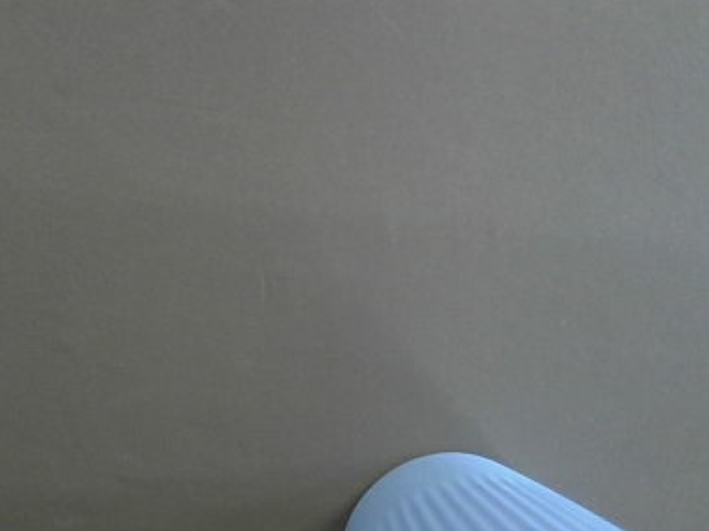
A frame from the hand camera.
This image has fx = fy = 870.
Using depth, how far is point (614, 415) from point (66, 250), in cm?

15 cm

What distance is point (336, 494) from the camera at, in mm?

222 mm

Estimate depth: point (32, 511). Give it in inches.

8 in

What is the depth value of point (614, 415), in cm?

23 cm

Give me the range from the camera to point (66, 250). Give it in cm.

21 cm

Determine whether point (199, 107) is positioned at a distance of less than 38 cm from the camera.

yes

